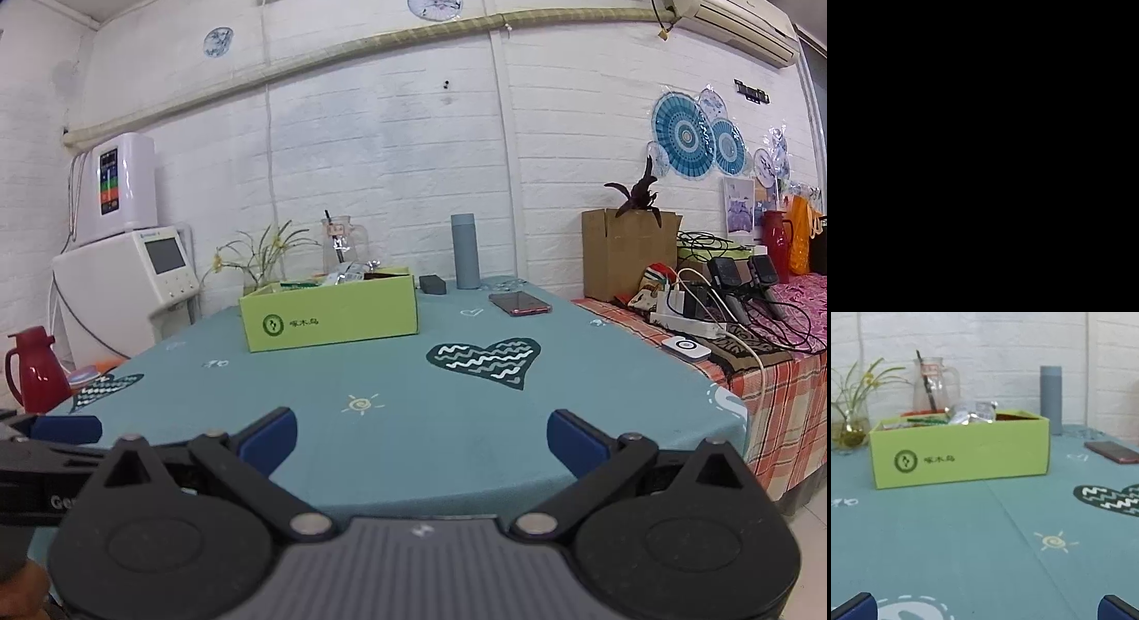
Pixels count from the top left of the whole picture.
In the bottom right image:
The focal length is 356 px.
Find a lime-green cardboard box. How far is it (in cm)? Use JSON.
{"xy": [960, 450], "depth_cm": 53.8}
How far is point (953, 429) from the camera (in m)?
0.523
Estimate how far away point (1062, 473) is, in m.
0.593
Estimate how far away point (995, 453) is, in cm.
55.0
